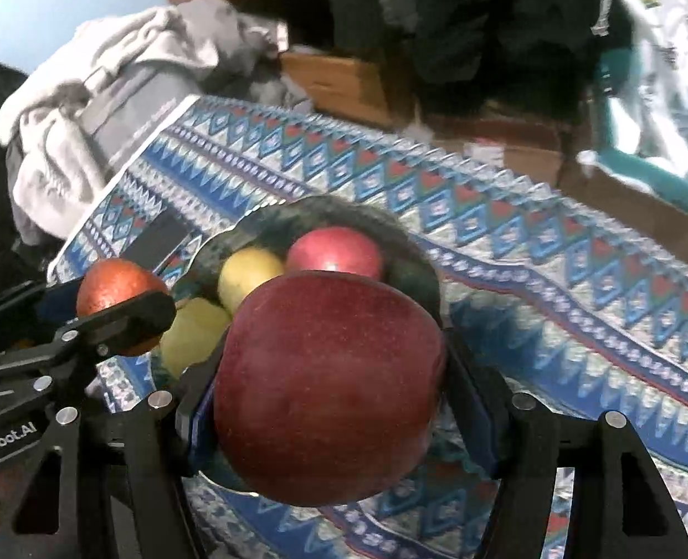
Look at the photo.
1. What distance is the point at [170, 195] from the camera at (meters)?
0.414 m
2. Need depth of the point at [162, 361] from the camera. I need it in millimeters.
261 mm
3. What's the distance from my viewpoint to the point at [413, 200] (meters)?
0.306 m
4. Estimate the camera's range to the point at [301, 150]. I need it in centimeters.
36.7 cm
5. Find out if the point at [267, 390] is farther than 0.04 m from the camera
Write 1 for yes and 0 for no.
1
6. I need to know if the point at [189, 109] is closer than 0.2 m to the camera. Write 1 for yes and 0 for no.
0
